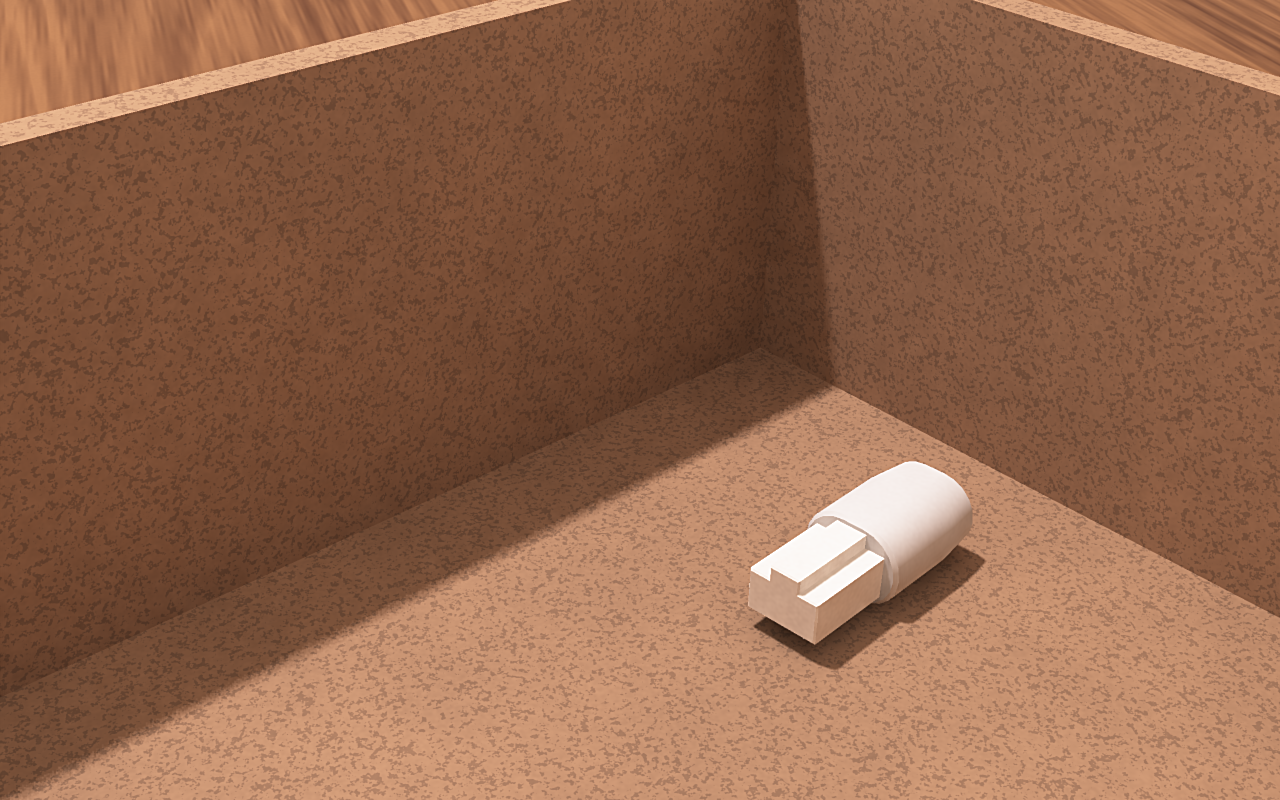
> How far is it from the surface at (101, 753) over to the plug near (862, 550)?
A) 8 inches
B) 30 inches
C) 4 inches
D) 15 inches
C) 4 inches
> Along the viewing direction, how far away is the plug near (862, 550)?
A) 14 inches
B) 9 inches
B) 9 inches
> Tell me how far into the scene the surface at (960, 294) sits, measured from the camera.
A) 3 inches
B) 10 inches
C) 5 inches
B) 10 inches
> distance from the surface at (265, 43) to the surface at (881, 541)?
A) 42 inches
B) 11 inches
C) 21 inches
B) 11 inches
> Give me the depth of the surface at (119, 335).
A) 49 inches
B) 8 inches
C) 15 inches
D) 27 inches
B) 8 inches
